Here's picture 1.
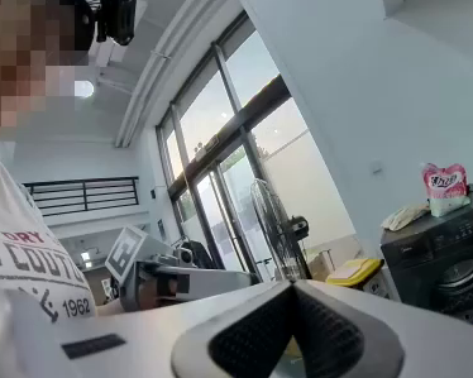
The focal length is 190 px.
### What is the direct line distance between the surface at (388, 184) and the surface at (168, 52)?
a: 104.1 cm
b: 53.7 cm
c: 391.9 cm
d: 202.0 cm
c

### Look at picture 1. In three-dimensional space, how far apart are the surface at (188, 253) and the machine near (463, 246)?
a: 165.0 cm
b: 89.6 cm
b

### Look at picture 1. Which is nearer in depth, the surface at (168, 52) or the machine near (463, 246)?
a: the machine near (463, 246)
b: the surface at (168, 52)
a

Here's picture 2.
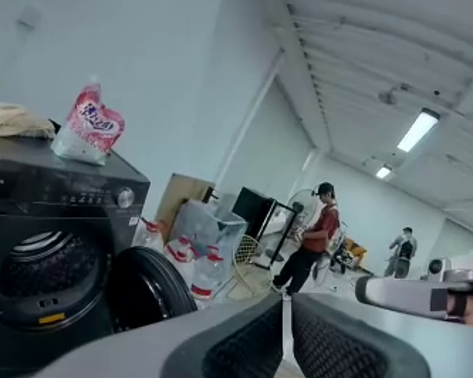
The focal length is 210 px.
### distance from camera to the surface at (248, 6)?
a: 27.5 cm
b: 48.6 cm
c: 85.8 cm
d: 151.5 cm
d

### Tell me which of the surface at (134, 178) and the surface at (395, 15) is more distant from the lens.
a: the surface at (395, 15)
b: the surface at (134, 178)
a

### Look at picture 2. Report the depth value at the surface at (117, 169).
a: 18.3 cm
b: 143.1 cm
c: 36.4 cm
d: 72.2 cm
d

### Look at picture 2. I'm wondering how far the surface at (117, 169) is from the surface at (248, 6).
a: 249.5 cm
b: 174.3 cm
b

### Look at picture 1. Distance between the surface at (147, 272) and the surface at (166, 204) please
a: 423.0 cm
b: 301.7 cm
a

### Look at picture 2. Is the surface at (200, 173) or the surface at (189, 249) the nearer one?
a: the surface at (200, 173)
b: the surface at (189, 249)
b

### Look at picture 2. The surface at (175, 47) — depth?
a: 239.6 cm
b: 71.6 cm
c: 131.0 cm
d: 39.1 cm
c

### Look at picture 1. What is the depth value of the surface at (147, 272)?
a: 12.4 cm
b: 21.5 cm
b

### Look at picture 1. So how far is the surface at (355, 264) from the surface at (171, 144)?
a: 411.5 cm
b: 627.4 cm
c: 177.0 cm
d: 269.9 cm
a

